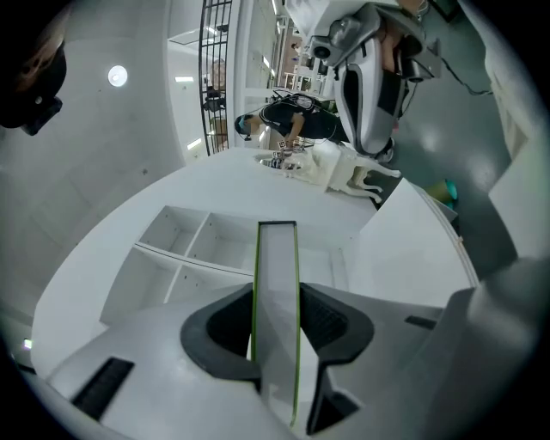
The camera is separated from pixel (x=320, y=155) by 1.45 m.
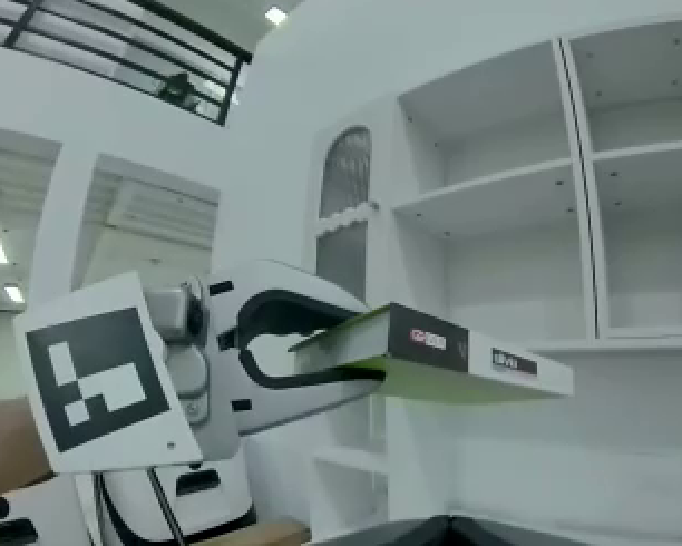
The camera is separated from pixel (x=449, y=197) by 0.69 m.
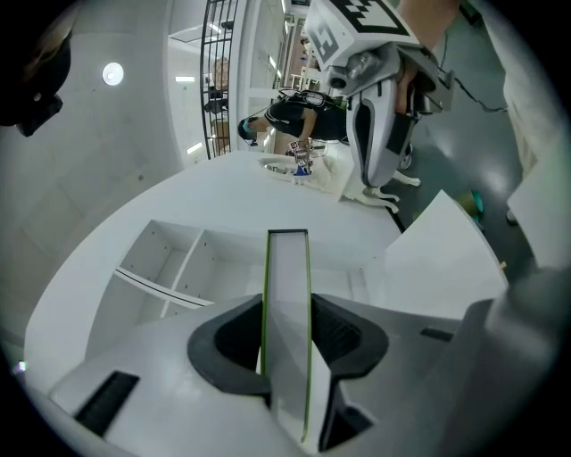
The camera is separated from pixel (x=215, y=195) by 1.02 m.
